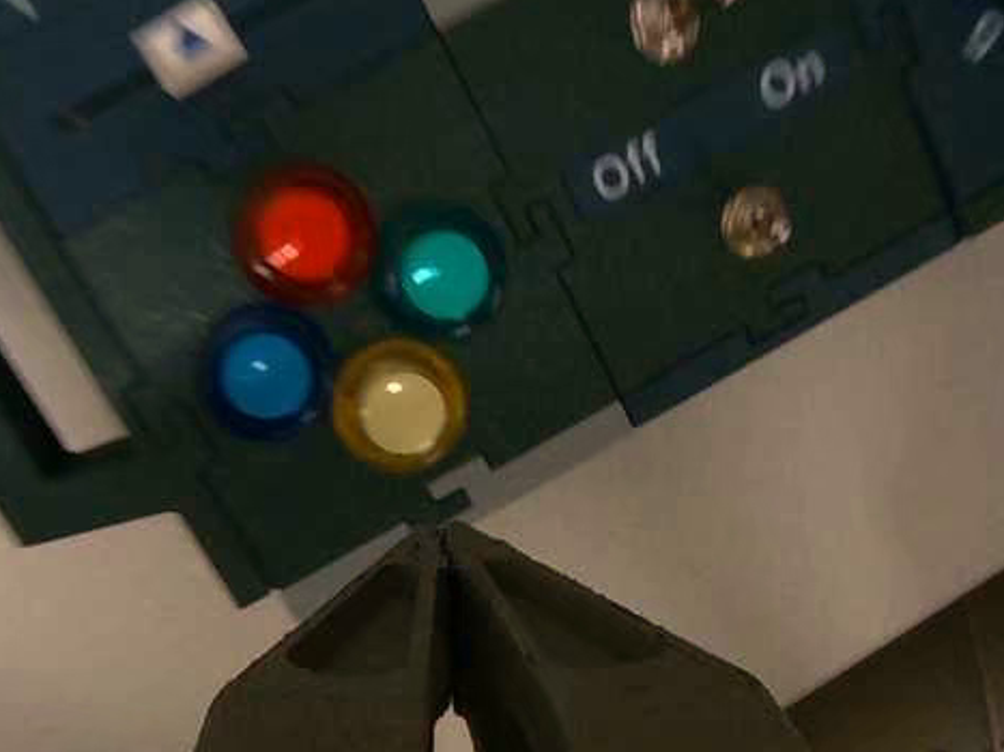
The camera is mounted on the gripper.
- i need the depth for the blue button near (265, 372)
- 215 mm
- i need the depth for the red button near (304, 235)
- 210 mm
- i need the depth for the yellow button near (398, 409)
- 221 mm
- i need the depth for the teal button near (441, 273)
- 215 mm
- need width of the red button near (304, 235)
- 32 mm
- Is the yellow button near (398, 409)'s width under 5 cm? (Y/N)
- Y
